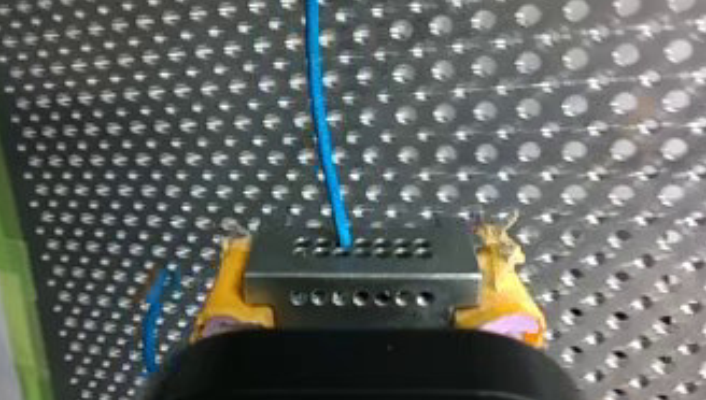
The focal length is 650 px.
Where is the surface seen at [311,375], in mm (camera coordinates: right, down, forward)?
(-5, 22, 81)

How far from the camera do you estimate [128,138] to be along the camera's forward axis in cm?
41.6

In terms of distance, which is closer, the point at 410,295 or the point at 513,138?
the point at 410,295

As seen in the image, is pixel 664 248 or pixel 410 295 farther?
pixel 664 248

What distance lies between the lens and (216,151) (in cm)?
38.6

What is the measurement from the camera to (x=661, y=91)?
0.889 feet

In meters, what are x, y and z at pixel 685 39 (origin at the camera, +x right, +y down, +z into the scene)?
(0.134, -0.064, 0.264)

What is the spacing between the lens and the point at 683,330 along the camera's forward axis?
28.6 cm

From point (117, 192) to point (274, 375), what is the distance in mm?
379

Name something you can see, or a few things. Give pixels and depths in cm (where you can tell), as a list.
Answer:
- blue cable (323, 121)
- dark metal connector (358, 267): 11.5 cm

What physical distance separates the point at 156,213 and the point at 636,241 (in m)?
0.286

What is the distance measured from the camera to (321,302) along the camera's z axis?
11.7 centimetres

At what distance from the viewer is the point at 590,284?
30.1 centimetres

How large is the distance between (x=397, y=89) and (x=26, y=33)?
0.873 feet

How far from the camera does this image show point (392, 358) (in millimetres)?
84

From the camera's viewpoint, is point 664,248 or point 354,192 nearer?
point 664,248

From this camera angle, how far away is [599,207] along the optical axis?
0.958 feet

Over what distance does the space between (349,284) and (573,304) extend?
8.77 inches
